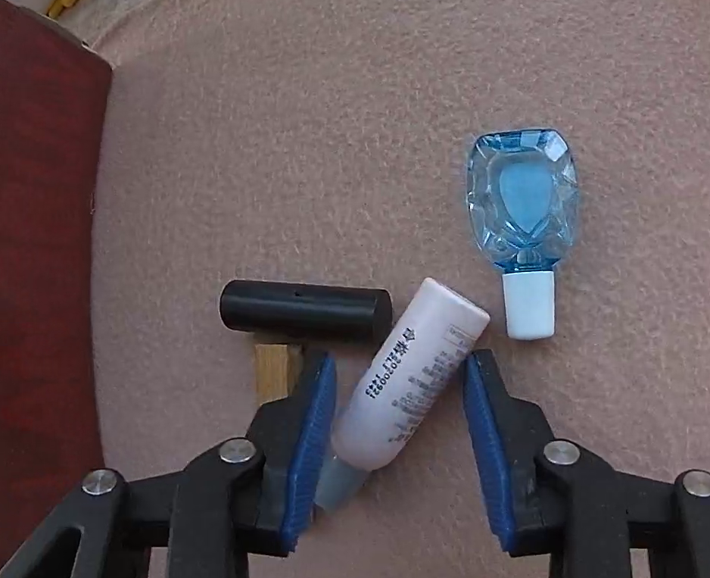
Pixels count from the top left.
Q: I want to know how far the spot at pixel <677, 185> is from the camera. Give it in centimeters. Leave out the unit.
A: 10.9
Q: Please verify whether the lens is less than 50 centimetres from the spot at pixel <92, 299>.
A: yes
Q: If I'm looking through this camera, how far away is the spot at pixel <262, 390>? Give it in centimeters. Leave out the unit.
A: 13.8
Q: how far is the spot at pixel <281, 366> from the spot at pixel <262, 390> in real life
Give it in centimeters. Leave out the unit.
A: 1.0
